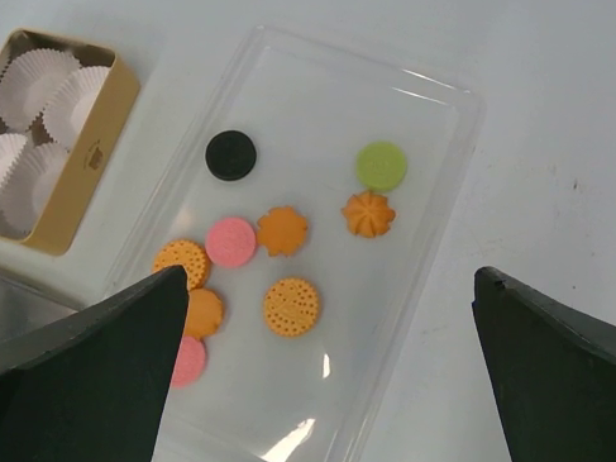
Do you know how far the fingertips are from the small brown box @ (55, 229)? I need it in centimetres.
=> 35.4 centimeters.
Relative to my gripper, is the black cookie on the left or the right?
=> Left.
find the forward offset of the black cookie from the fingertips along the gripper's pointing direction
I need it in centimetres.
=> 25.0 centimeters.
